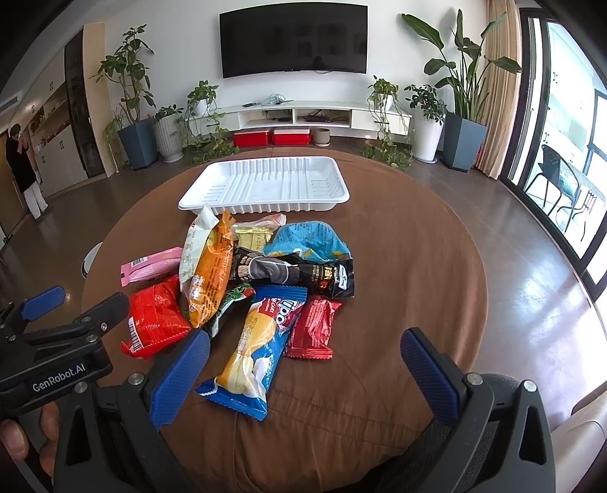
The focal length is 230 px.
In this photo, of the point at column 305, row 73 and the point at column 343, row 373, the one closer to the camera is the point at column 343, row 373.
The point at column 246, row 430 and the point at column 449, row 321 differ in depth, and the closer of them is the point at column 246, row 430.
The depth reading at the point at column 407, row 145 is 195.9cm.
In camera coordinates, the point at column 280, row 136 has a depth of 204.2cm.
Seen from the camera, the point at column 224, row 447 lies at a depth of 13.6cm.
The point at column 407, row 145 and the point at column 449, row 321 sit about 232.2cm from each other.
